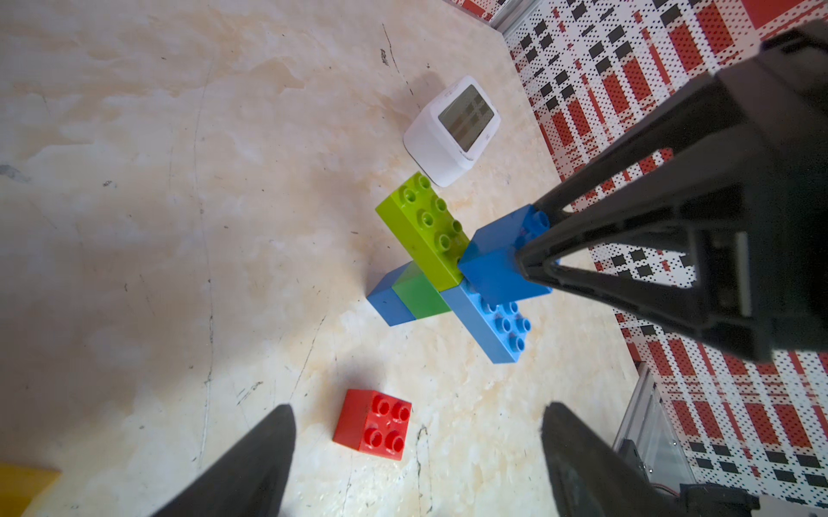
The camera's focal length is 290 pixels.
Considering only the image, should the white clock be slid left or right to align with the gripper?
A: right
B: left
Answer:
B
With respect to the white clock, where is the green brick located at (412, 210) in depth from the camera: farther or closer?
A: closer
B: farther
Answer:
A
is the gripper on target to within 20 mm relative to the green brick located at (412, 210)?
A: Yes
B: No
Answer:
B
